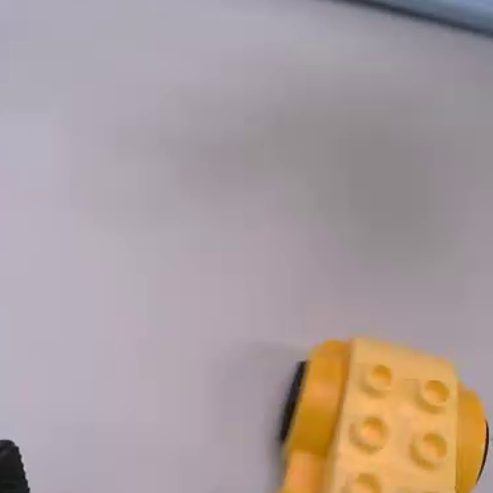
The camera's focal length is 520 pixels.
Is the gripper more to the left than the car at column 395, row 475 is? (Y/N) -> Y
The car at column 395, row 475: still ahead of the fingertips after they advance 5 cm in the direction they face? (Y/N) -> N
